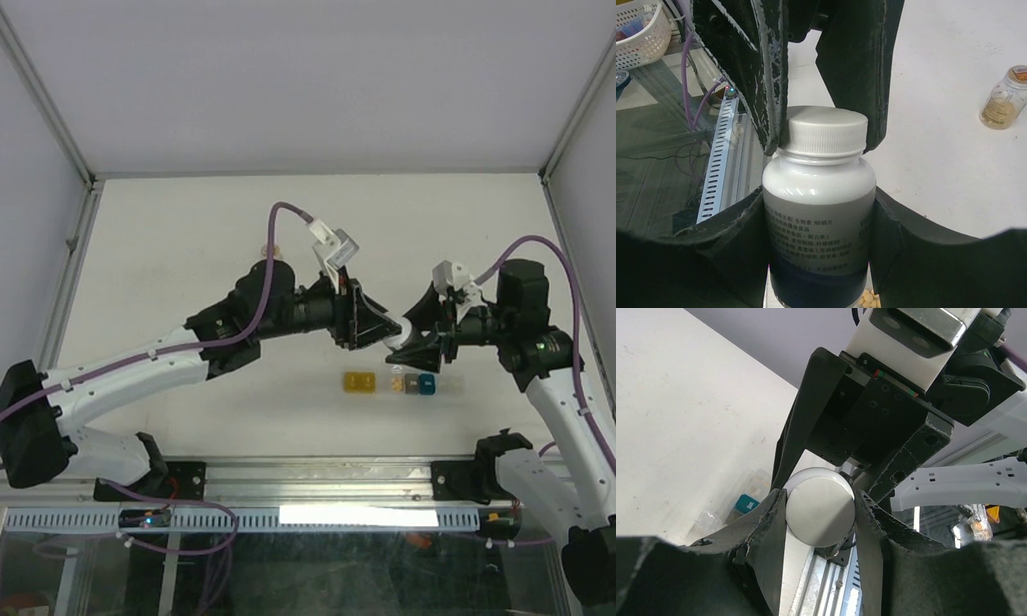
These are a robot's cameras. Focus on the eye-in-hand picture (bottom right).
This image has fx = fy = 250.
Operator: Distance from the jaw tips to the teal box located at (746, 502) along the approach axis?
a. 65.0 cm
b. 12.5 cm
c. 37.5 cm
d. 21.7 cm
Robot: b.
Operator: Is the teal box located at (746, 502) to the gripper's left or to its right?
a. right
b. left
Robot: b.
